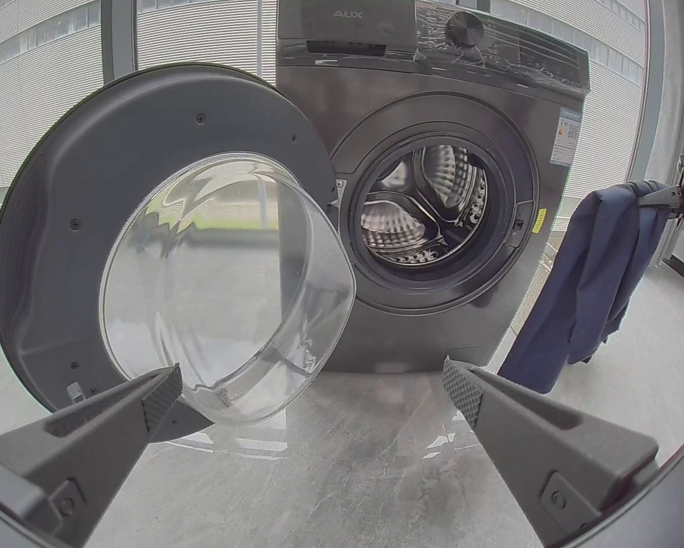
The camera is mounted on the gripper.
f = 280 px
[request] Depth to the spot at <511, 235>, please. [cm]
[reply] 55 cm.
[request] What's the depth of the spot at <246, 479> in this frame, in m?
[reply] 0.51 m.
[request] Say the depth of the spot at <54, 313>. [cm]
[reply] 14 cm.
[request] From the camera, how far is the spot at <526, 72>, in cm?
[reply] 35 cm.
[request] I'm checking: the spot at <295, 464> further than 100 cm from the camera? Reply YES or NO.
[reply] NO.
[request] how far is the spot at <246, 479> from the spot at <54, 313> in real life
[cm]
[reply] 55 cm.
